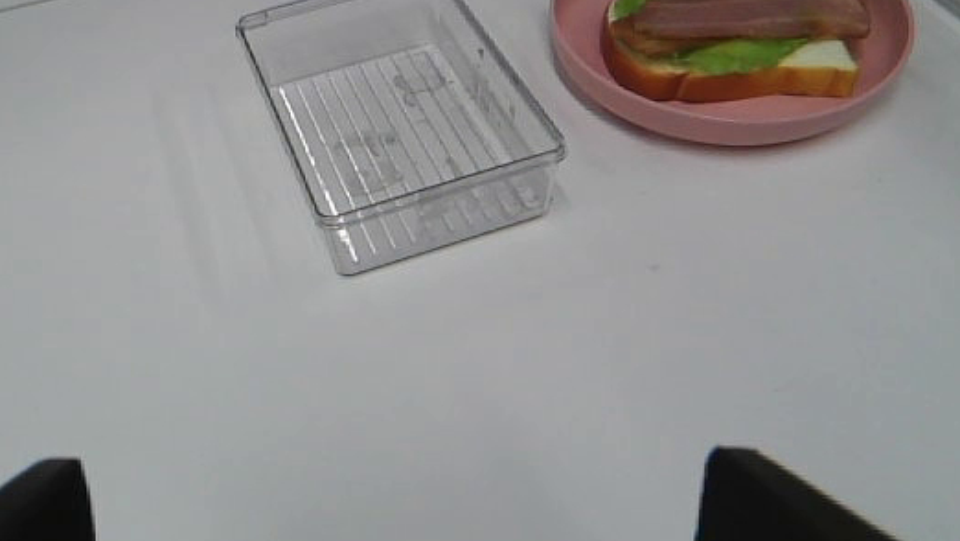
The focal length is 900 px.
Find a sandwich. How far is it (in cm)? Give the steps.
Position in the image: (720, 28)
Edges: (602, 29), (868, 29)
Apparent size = 868 - 602 = 266 px
Actual size: about 15.2 cm
Depth = focal length * actual size / apparent size = 900 * 15.2 / 266 = 51.4 cm
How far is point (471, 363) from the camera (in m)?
0.433
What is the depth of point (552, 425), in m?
0.407
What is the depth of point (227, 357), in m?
0.444
